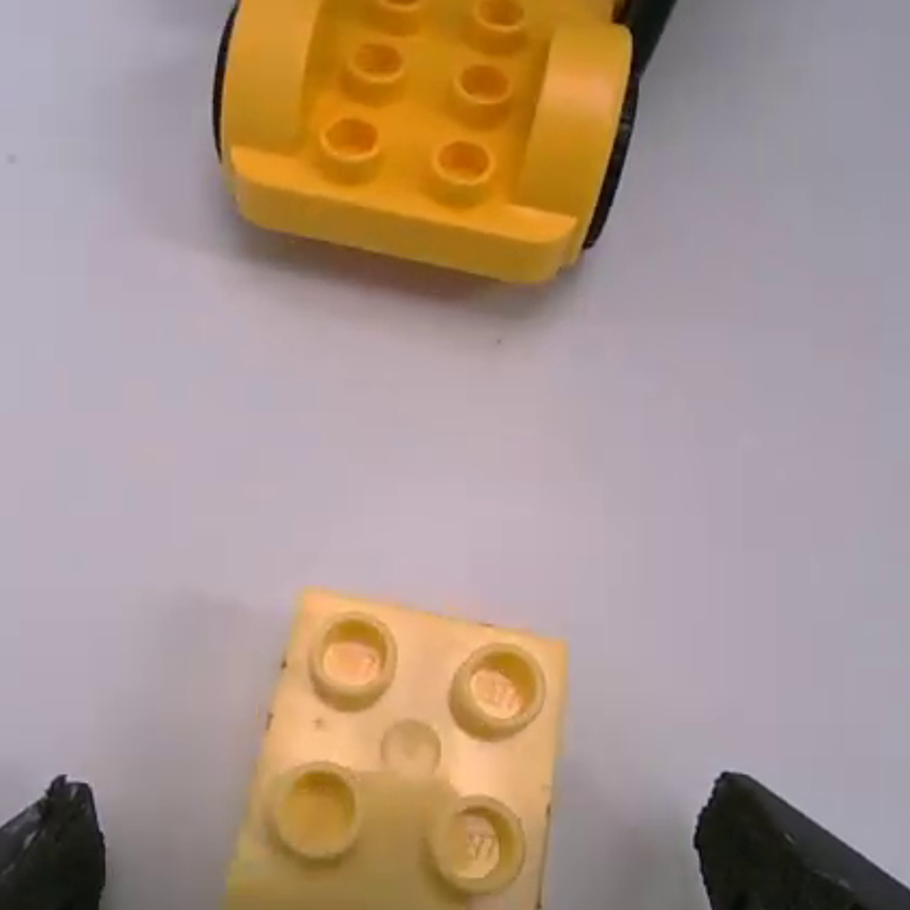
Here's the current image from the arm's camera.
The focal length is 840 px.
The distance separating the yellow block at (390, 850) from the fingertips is 0.4 in.
